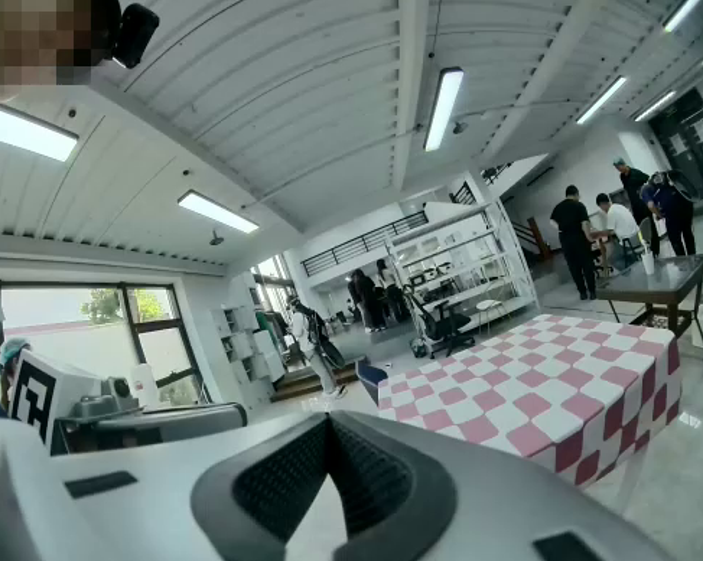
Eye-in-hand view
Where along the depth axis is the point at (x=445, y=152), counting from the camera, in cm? 340.7 cm
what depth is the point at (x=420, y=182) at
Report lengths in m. 3.915 m
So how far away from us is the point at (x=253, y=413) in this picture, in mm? 2904 mm
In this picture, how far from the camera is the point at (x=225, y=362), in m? 2.898 m
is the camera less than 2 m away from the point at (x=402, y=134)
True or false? false
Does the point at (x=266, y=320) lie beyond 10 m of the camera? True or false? false
